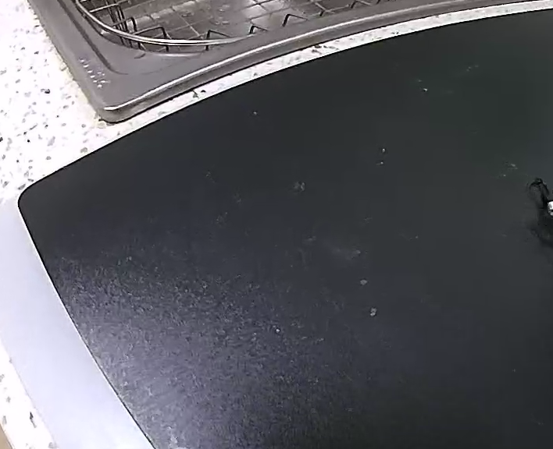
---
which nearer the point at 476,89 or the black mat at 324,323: The black mat at 324,323
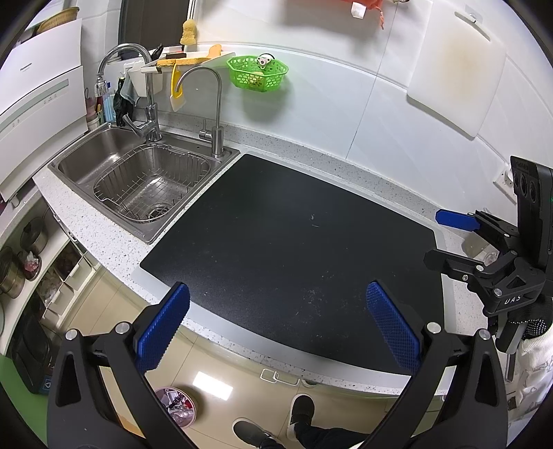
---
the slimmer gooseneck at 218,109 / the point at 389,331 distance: 58 cm
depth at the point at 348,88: 44 cm
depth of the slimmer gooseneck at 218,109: 49 cm
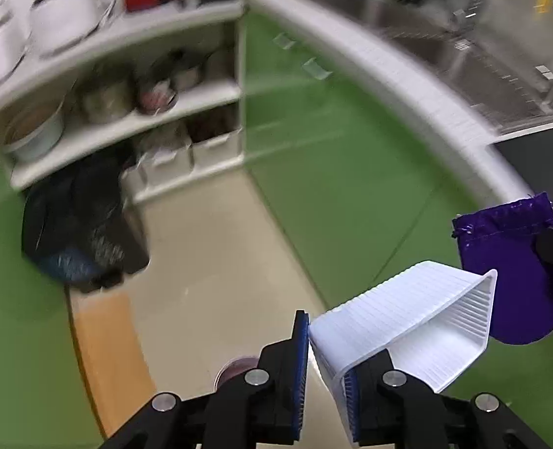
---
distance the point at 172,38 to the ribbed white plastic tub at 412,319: 125 cm
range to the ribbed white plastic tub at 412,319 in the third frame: 9 cm
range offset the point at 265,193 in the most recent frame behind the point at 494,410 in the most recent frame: 113 cm
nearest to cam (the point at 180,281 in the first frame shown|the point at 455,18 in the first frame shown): The point at 180,281 in the first frame shown
